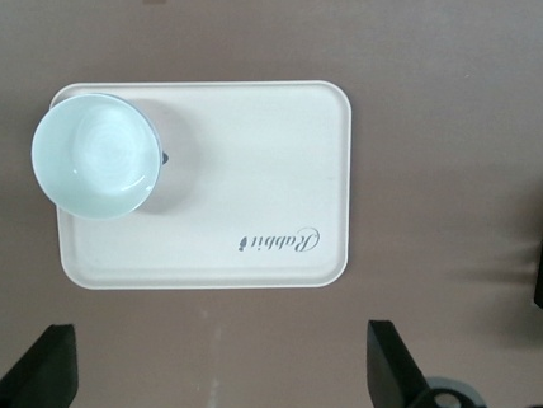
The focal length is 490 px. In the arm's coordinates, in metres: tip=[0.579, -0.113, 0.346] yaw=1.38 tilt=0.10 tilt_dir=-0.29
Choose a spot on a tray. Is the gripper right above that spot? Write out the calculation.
Tray: at (226, 216)
Where the gripper would land: (248, 141)
Error right in the image ≈ -0.025 m
Error up in the image ≈ -0.081 m
Image right, in the arm's axes = (cos(yaw), sin(yaw)) = (cos(1.38), sin(1.38)) = (0.190, 0.982)
Image up, in the arm's axes = (-sin(yaw), cos(yaw)) = (-0.982, 0.190)
Move = error right × image right + error up × image up = -0.025 × (0.190, 0.982) + (-0.081) × (-0.982, 0.190) = (0.075, -0.040) m
Goal = tip + move = (0.579, -0.113) + (0.075, -0.040) = (0.654, -0.153) m
Length of the move = √(0.075² + (-0.040)²) = 0.085 m
Lined up (within 0.02 m)? 0.085 ≥ 0.02, so no
